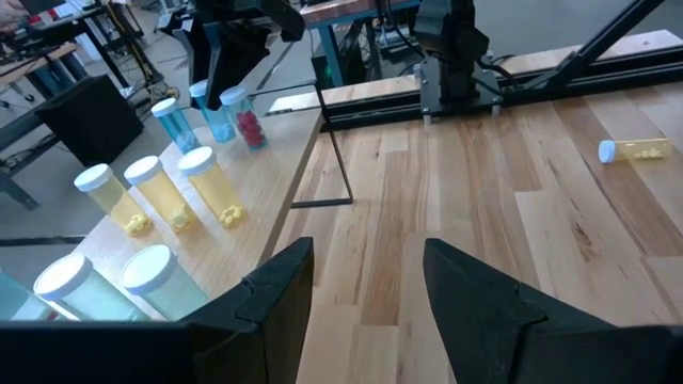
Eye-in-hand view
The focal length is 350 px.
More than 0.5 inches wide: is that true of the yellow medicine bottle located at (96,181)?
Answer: Yes
